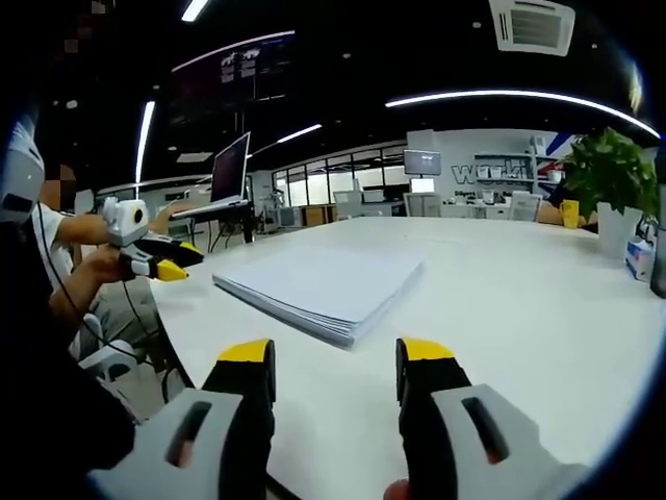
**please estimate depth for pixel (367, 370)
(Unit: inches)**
Around 5.6 inches.

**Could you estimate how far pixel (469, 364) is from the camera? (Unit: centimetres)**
Roughly 12.4 centimetres from the viewpoint.

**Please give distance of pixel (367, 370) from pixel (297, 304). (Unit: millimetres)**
About 103 millimetres, straight-line.

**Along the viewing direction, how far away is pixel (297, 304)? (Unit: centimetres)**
The depth is 21.7 centimetres.

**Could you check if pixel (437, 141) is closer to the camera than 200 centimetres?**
No

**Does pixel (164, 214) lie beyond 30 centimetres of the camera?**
Yes

